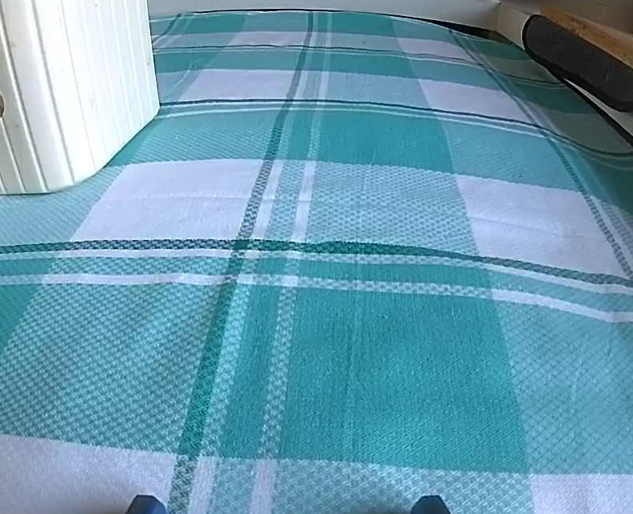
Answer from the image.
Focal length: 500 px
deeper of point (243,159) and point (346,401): Point (243,159).
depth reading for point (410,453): 5.0 inches.
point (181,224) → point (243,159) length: 2.6 inches.
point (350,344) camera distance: 6.3 inches.
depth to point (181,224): 8.3 inches.
